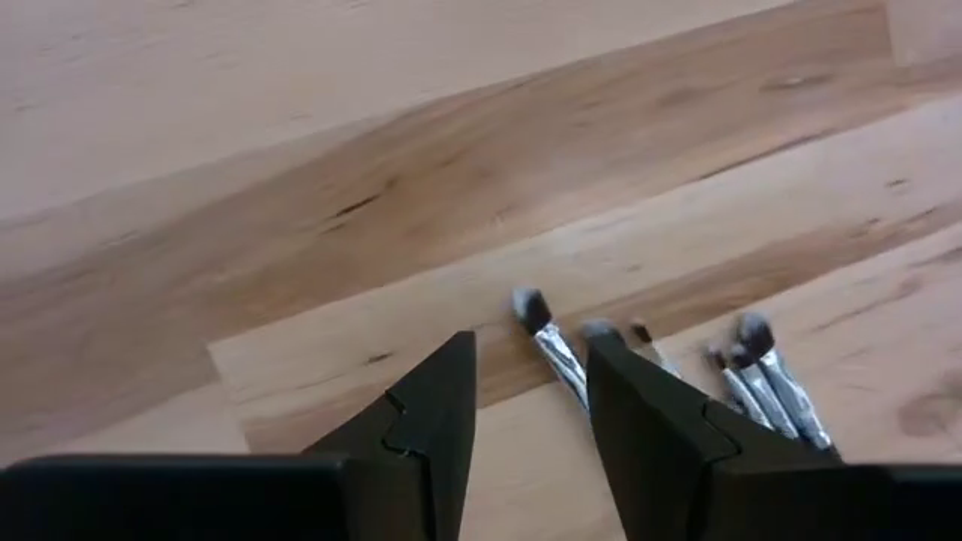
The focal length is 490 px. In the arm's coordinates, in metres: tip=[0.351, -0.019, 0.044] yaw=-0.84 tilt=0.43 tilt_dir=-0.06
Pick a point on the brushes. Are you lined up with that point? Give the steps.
Brushes: pixel (549, 344)
Where the gripper would land: (482, 334)
Offset right in the image ≈ 0.019 m
Offset up in the image ≈ -0.004 m
Image right, in the arm's axes = (cos(yaw), sin(yaw)) = (cos(-0.84), sin(-0.84)) = (0.667, -0.745)
Image up, in the arm's axes = (-sin(yaw), cos(yaw)) = (0.745, 0.667)
Move = offset right * image right + offset up * image up = 0.019 * (0.667, -0.745) + (-0.004) * (0.745, 0.667) = (0.010, -0.017) m
Target = tip + move = (0.351, -0.019) + (0.010, -0.017) = (0.361, -0.036) m
Distance to move = sqrt(0.010^2 + (-0.017)^2) = 0.01972 m
Lined up (within 0.02 m)? 0.01972 < 0.02, so yes
